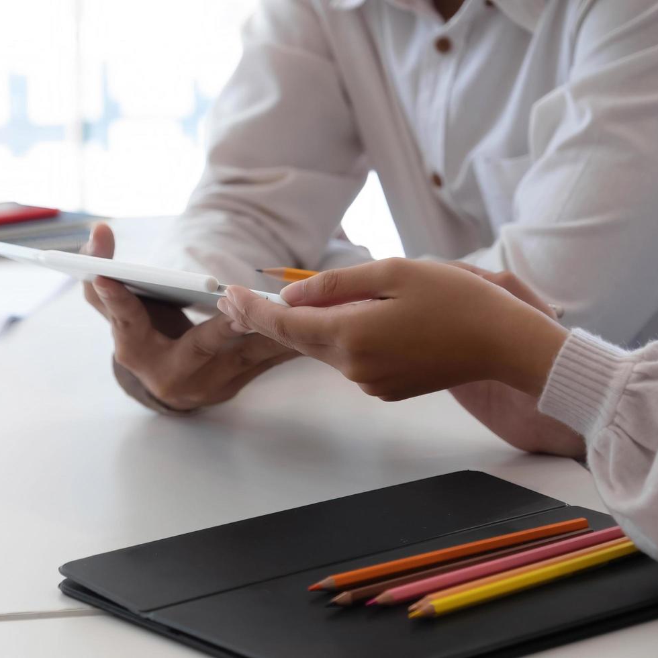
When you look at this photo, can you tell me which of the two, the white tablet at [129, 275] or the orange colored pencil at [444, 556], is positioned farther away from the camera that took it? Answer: the white tablet
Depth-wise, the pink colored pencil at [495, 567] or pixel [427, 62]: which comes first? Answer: the pink colored pencil at [495, 567]
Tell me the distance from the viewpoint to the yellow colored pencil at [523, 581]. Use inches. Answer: 37.5 inches
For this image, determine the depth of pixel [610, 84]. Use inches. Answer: 55.0 inches
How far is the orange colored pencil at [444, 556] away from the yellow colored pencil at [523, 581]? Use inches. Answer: 1.7 inches
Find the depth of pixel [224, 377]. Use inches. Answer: 51.6 inches
